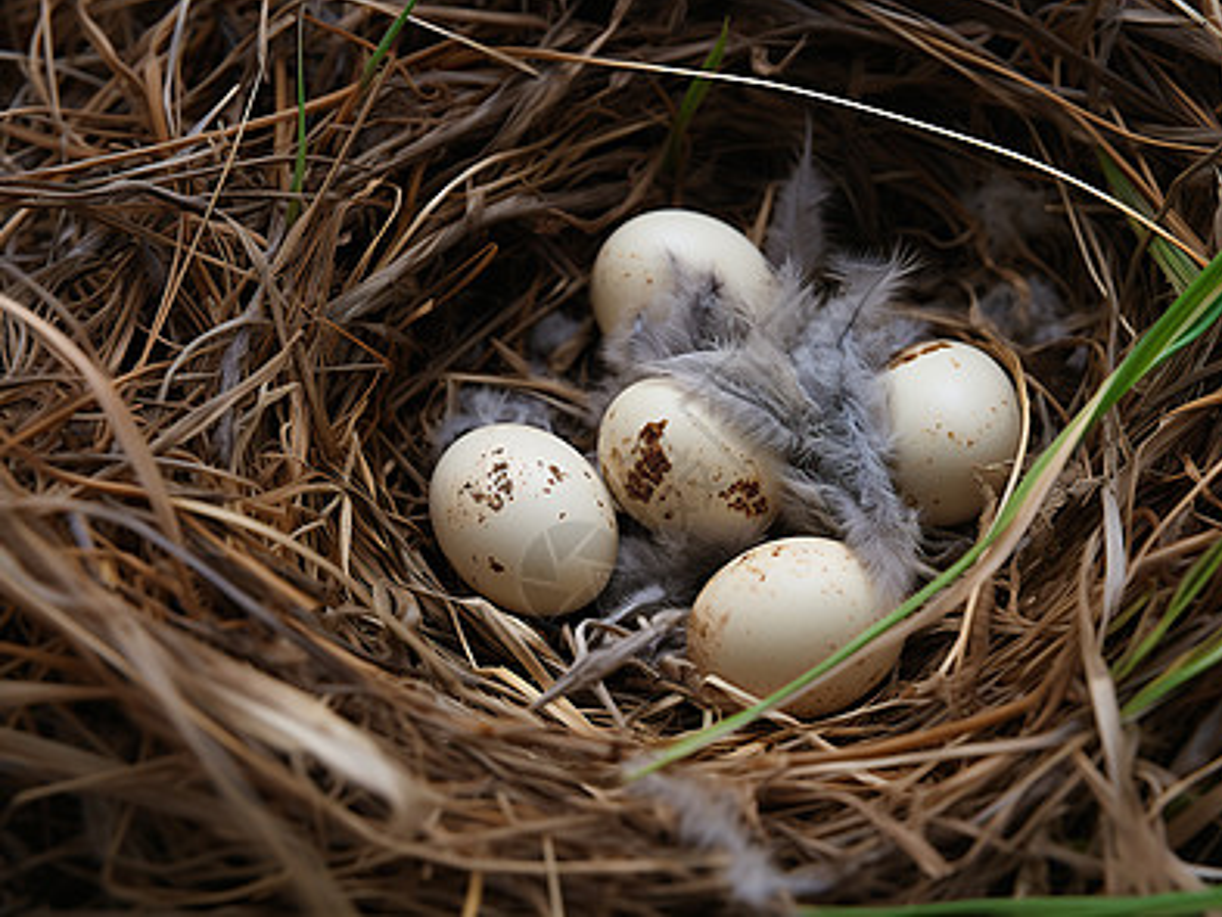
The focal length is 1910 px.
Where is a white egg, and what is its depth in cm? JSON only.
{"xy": [791, 623], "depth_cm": 28.6}
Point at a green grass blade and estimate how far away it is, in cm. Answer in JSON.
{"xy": [1217, 554], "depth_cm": 25.9}
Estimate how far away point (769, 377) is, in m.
0.309
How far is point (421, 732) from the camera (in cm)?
25.6
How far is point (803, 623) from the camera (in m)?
0.286
